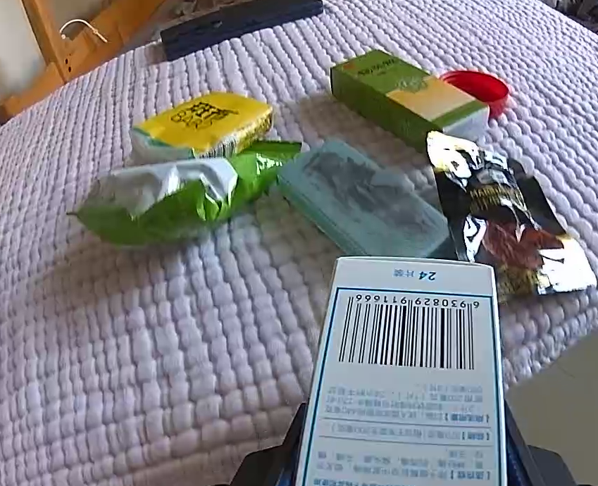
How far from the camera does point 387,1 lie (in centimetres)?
39.3

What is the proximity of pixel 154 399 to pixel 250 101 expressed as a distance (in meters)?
0.172

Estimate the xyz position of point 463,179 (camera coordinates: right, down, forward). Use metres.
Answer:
(0.075, -0.031, 0.190)

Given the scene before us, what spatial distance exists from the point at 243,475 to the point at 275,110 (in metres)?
0.236

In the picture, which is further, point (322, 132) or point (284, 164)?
point (322, 132)

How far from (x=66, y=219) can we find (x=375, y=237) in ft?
0.634

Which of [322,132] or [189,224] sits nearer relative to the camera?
[189,224]

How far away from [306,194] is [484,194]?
0.081m

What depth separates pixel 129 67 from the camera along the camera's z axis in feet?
1.219

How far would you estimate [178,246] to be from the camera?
0.211m

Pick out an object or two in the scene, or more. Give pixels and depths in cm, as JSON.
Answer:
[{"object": "bed", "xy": [121, 347], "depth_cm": 18.0}, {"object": "green bag", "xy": [170, 196], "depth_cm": 17.0}, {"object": "white-and-blue tablet box", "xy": [410, 389], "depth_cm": 8.6}]

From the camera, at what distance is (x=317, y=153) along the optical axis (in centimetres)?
21.6

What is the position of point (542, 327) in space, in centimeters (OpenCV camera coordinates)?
(10.1, 3.4, 15.8)

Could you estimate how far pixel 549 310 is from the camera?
0.160m

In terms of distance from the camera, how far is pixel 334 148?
0.217 m

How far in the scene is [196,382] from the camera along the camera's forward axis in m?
0.164

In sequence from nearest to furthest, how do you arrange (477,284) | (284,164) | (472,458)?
(472,458) → (477,284) → (284,164)

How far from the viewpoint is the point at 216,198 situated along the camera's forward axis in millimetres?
179
